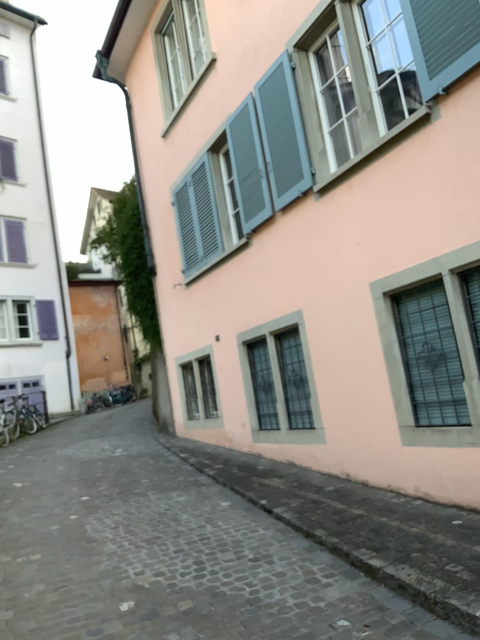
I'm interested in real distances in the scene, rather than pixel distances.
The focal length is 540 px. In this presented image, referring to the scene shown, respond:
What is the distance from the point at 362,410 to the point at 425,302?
1.21 meters

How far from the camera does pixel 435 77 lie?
3857 mm

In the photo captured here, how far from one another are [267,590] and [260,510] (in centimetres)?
148

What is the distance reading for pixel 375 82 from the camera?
14.8 feet

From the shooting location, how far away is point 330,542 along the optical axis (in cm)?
374

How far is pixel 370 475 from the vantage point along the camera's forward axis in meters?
4.90

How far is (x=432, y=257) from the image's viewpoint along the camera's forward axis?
160 inches

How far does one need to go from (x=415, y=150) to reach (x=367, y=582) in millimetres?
3064

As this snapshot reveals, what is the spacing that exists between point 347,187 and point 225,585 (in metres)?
3.40

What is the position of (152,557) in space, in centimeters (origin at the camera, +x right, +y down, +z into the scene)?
(-63, 171, 387)

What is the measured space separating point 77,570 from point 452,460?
9.27 ft

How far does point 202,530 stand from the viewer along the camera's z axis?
4332 millimetres

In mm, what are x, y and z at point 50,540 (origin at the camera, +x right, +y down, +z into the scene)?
(-1551, 1803, 4383)

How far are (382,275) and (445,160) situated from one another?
1.03m

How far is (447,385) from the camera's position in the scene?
412 centimetres

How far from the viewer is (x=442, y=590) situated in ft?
9.39

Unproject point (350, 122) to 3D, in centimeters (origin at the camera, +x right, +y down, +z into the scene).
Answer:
(98, -175, 483)

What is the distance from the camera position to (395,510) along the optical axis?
405 centimetres
